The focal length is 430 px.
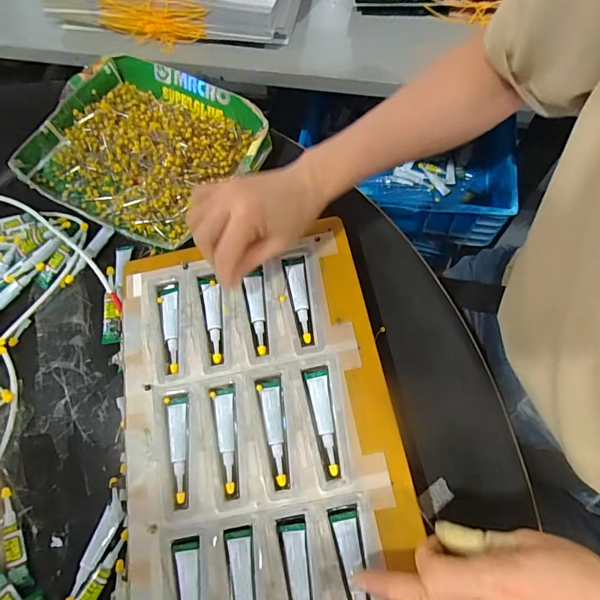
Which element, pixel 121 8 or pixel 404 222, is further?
pixel 404 222

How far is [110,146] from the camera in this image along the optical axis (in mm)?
530

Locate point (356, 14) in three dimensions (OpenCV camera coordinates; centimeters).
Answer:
(7.9, -39.8, 59.5)

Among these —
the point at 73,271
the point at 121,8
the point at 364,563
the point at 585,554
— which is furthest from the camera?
the point at 121,8

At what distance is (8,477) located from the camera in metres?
0.406

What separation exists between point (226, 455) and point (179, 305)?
0.148 m

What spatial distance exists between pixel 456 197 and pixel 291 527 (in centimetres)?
70.8

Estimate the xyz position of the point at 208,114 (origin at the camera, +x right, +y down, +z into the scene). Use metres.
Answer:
(-0.117, -0.236, 0.543)

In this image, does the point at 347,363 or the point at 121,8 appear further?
the point at 121,8

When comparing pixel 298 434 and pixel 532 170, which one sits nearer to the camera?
pixel 298 434

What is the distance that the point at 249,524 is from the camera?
33.6 centimetres

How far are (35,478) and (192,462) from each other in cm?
17.1

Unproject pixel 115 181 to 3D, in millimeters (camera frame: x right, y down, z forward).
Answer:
(-228, -147, 528)

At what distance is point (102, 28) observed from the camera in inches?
24.76

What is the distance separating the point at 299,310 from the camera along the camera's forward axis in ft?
1.310

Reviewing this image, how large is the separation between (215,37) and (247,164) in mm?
246

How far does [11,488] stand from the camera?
402mm

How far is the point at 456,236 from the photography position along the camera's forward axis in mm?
770

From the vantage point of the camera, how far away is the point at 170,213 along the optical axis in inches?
19.19

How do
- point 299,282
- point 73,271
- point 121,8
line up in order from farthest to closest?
point 121,8, point 73,271, point 299,282

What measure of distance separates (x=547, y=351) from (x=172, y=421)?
0.299 m

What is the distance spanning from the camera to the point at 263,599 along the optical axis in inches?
12.41

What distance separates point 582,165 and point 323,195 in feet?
0.600
